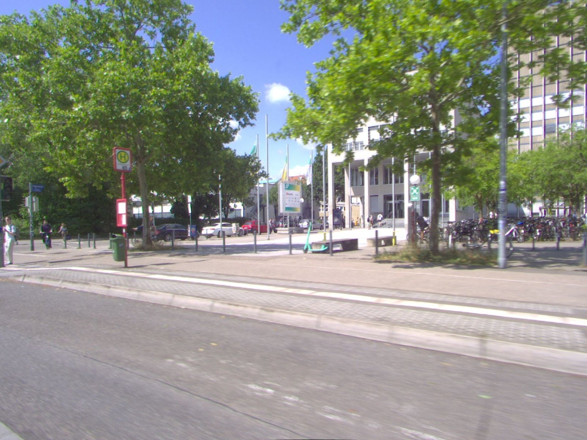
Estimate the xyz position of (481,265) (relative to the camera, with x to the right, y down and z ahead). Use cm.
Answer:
(468, 110, 875)

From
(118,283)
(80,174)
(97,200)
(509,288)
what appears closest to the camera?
(509,288)

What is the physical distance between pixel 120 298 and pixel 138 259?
5326 millimetres

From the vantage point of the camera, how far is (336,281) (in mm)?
7182

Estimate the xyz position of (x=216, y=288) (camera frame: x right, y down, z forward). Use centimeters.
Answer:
(-145, 125, 686)

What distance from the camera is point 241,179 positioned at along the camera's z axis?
1838cm

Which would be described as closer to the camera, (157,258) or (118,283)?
(118,283)

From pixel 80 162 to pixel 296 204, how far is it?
23752mm

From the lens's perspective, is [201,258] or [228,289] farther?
[201,258]

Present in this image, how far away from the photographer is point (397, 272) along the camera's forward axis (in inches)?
312

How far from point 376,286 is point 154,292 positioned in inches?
161

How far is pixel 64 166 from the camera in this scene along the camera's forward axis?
786 inches

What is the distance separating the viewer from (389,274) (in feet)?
25.4

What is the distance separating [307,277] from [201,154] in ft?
34.4

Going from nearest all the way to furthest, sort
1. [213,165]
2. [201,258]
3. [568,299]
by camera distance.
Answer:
1. [568,299]
2. [201,258]
3. [213,165]

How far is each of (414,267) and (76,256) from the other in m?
14.0

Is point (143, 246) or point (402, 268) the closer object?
point (402, 268)

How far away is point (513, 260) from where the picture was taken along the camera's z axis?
33.2 ft

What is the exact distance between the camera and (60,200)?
39.6 m

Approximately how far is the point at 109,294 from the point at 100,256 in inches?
330

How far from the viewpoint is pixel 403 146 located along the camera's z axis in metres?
10.2

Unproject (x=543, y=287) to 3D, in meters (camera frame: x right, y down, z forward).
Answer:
(4.34, 1.13, 6.04)

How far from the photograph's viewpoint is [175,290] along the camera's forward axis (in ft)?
22.1
